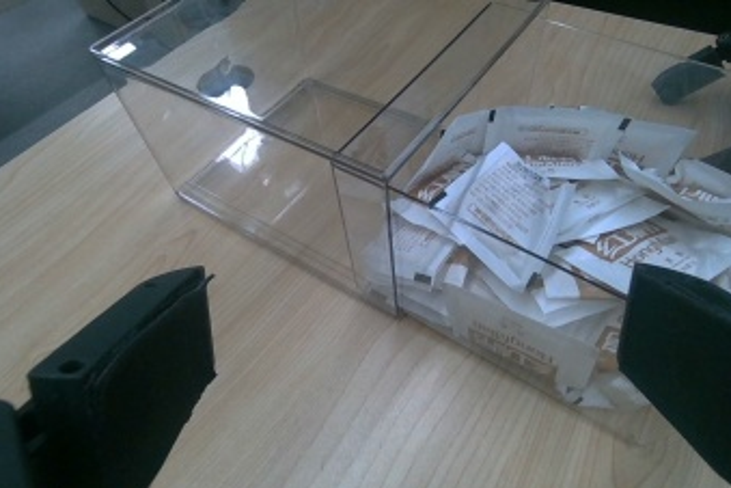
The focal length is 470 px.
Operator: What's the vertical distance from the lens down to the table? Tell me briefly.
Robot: The lens's height over the table is 23.2 centimeters.
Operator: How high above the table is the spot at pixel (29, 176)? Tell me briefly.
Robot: Relative to the table, the height of the spot at pixel (29, 176) is 0.0 centimeters.
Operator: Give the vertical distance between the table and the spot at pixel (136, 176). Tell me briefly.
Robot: Measured up from the table, the spot at pixel (136, 176) is at 0.0 centimeters.
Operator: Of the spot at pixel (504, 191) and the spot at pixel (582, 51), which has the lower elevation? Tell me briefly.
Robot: The one that's lower is the spot at pixel (504, 191).
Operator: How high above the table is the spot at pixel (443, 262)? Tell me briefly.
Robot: Measured up from the table, the spot at pixel (443, 262) is at 5.2 centimeters.
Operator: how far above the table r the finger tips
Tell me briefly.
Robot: The fingertips are 13.5 centimeters off the table.
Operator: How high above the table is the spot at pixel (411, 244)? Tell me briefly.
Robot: The spot at pixel (411, 244) is 4.7 centimeters above the table.
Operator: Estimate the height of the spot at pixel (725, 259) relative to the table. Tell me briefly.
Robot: The spot at pixel (725, 259) is 5.9 centimeters above the table.
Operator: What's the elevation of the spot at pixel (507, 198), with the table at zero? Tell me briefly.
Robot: Relative to the table, the height of the spot at pixel (507, 198) is 6.8 centimeters.
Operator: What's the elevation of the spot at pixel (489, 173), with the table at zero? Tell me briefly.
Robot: Measured up from the table, the spot at pixel (489, 173) is at 6.8 centimeters.
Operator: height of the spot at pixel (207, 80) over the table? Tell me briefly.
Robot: Relative to the table, the height of the spot at pixel (207, 80) is 5.7 centimeters.
